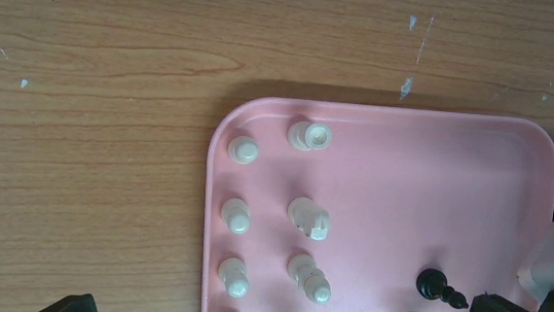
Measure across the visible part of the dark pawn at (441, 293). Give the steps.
Real size ≈ 2.9 cm
Opposite edges: (421, 273), (456, 308)
Size in pixels = sqrt((456 - 421)^2 + (308 - 273)^2) = 49 px
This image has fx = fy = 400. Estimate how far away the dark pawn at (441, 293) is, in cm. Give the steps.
Depth = focal length * real size / size in pixels = 400 * 2.9 / 49 = 23.7 cm
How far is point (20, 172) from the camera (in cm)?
20.1
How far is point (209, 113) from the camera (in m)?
0.217
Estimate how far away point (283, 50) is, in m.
0.222
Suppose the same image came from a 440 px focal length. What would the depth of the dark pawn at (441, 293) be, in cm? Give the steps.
Depth = focal length * real size / size in pixels = 440 * 2.9 / 49 = 26.0 cm
